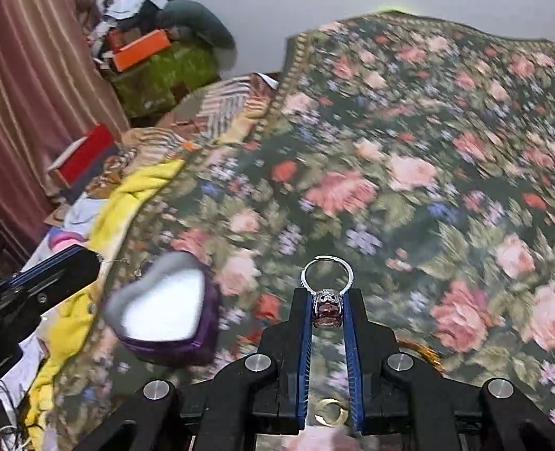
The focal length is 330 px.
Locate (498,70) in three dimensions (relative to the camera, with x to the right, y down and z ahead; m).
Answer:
(0.450, -0.327, 0.506)

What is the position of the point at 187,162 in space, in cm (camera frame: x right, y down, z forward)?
(-14.0, -9.5, 48.7)

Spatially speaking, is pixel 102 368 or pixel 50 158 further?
pixel 50 158

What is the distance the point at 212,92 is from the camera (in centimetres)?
113.2

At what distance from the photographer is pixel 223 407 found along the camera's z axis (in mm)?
65

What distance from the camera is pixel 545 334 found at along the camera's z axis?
0.153 meters

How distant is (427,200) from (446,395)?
0.797 ft

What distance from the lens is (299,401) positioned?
7.0 cm

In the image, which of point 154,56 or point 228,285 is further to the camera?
point 154,56

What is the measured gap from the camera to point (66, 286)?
0.132 metres

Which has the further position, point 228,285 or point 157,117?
point 157,117

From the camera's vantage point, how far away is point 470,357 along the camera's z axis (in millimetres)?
184

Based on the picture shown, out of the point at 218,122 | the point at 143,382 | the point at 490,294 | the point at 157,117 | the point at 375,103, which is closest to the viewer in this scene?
the point at 490,294

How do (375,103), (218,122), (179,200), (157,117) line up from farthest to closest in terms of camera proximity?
(157,117) → (218,122) → (375,103) → (179,200)

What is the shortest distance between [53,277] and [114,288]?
27.7 cm

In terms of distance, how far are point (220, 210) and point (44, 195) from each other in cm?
159.5

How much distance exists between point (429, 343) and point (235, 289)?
0.168 metres

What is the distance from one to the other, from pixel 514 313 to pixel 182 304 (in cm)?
25.6

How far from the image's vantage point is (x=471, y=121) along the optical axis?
0.402 metres

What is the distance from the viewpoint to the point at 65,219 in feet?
2.647

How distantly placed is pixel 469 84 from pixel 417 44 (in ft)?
0.642

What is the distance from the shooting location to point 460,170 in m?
0.304

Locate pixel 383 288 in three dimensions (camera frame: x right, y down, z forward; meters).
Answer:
(0.083, 0.050, 0.246)
